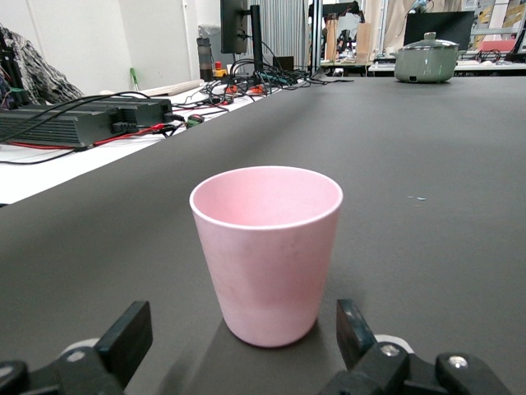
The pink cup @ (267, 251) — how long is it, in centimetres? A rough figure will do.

10

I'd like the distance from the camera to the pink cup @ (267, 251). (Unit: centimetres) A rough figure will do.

14

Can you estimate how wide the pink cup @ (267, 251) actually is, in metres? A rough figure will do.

0.07

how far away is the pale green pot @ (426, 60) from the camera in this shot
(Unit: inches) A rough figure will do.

51

